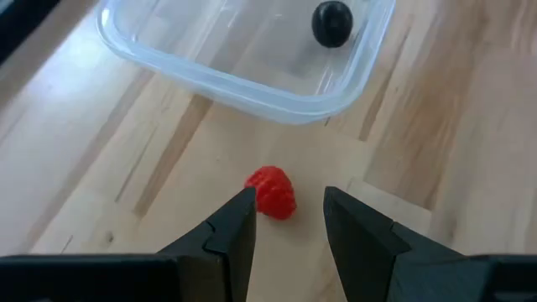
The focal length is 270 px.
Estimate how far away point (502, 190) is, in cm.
14.1
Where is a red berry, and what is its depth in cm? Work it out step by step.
Position in the image: (272, 192)
Edges: (259, 169), (286, 219)
Size in pixels = √((286 - 259)² + (219 - 169)²) = 57 px
Physical size ≈ 2.8 cm
Depth = focal length · physical size / size in pixels = 270 · 2.8 / 57 = 13.3 cm
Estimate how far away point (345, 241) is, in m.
0.085
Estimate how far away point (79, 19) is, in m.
0.186
